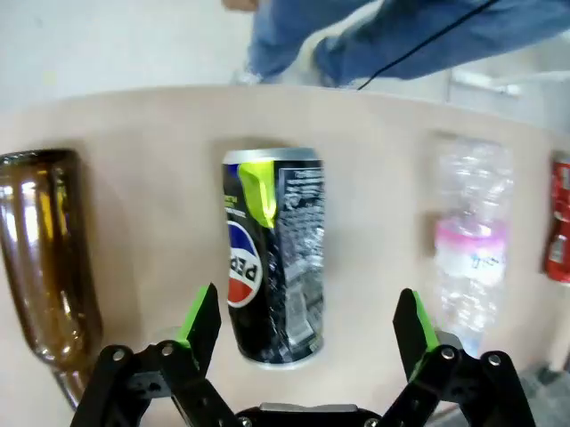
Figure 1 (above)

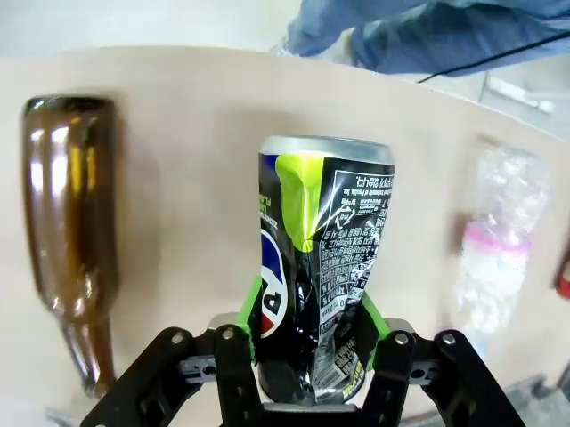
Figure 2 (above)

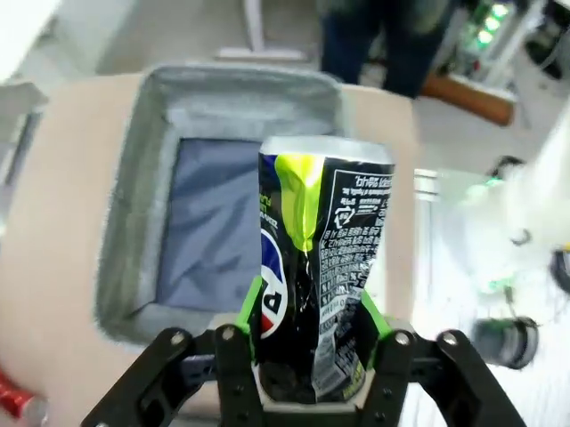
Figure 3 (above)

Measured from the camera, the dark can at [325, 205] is 4 inches away.
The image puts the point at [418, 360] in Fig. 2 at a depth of 4 inches.
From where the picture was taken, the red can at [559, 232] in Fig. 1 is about 10 inches away.
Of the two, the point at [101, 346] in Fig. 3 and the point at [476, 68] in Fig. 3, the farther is the point at [476, 68] in Fig. 3.
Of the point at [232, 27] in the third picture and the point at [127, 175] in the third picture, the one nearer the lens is the point at [127, 175] in the third picture.
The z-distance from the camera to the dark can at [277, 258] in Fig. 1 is 6 inches.
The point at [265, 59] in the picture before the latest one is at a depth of 7 inches.
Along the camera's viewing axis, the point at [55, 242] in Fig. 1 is 5 inches out.
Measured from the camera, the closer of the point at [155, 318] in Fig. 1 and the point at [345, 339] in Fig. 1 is the point at [155, 318] in Fig. 1.
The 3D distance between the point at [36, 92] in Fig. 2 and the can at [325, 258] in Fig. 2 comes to 8 inches.
